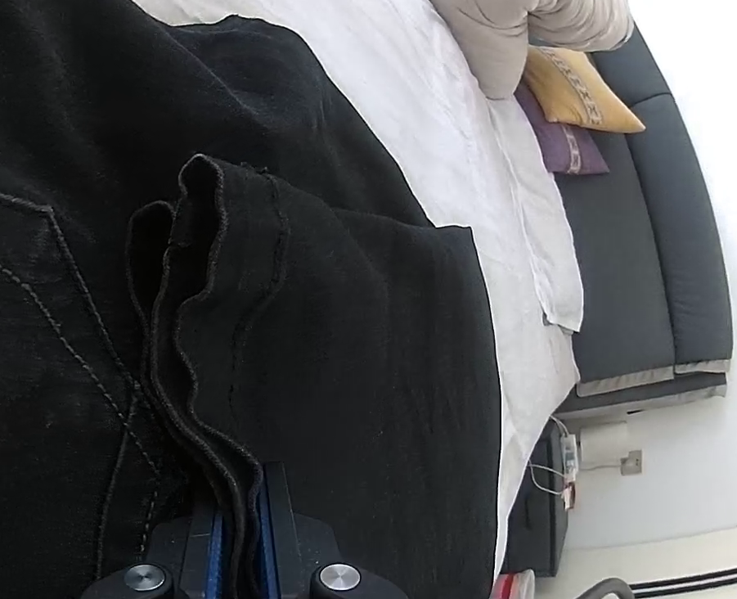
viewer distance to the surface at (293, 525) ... 10 cm.
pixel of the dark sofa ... (656, 248)
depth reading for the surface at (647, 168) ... 152 cm.
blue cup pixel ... Not found.
